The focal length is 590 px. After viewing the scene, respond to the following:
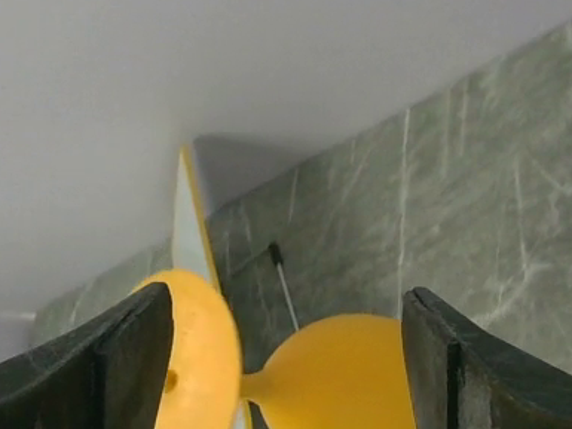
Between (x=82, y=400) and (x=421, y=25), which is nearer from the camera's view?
(x=82, y=400)

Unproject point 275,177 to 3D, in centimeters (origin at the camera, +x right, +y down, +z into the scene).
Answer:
(-1.2, -4.3, 68.6)

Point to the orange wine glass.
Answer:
(336, 397)

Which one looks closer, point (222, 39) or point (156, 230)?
point (222, 39)

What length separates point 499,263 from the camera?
47.4cm

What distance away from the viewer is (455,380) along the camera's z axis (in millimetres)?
94

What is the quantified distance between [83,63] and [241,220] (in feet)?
0.945

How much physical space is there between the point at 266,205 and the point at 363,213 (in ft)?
0.465

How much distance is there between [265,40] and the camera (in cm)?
47.6

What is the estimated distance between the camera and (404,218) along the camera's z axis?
1.805 feet

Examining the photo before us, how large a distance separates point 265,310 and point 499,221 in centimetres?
27.7

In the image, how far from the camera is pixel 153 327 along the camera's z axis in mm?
134

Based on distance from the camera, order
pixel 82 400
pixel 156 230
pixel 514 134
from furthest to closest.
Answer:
pixel 156 230 → pixel 514 134 → pixel 82 400

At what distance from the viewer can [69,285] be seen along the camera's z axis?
3.077 ft

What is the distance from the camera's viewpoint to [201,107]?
0.550 m

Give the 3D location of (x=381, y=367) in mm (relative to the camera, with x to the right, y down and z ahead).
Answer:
(41, 66, 248)

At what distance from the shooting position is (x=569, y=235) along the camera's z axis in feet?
1.446

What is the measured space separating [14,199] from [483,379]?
67.4 cm
